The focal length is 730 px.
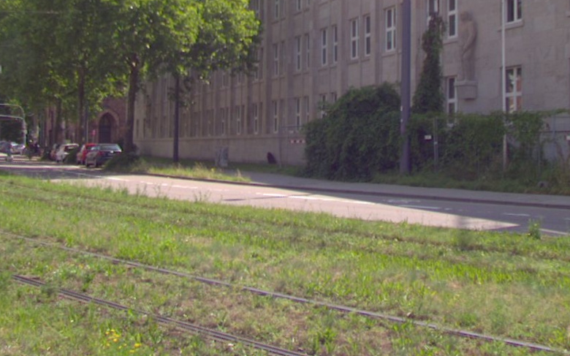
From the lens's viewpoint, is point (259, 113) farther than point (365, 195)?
Yes

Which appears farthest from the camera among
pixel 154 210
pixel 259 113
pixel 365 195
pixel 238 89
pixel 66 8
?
pixel 238 89

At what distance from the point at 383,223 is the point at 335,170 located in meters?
13.9

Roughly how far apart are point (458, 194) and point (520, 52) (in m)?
8.18

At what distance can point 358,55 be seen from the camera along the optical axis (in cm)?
3561

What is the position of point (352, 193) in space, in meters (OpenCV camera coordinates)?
(1.91, 0.40, 20.78)

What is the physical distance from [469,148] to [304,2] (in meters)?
22.2

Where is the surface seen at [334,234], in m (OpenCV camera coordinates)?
(0.74, 0.81, 11.12)

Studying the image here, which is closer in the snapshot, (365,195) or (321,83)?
(365,195)

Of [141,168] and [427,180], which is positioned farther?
[141,168]

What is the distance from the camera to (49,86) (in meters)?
59.4

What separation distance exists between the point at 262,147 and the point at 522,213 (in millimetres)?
31674

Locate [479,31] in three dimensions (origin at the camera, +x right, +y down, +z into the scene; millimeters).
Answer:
(7238, -5342, 26993)

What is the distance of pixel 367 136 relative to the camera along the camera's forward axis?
949 inches

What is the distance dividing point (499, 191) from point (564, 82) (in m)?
5.91

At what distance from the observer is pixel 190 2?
3435cm

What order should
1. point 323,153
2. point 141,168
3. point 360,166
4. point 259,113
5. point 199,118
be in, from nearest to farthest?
point 360,166 < point 323,153 < point 141,168 < point 259,113 < point 199,118

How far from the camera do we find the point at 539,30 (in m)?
24.2

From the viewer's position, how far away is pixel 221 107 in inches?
2146

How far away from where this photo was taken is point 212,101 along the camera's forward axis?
2218 inches

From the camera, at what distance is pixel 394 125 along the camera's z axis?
23.4 metres

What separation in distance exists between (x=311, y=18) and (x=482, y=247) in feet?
102

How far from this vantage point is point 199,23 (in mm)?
34933
